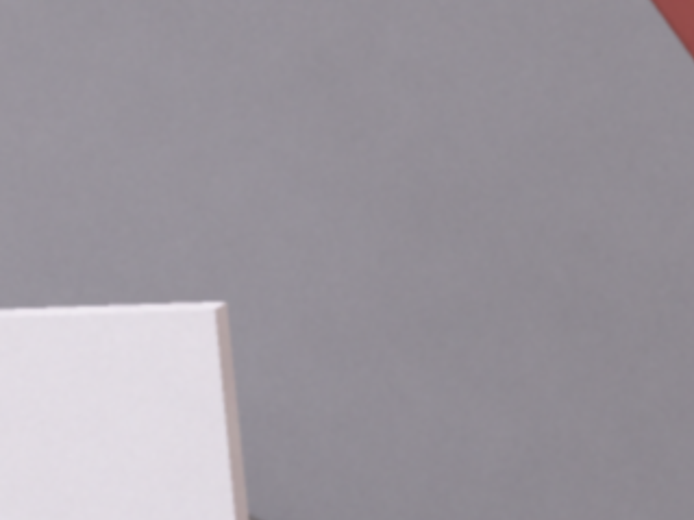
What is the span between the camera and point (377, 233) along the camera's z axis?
226 millimetres

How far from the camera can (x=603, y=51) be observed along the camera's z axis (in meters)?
0.247

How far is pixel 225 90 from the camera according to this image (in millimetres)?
233

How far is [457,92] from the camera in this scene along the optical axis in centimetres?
23.9

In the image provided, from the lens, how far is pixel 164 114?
229mm
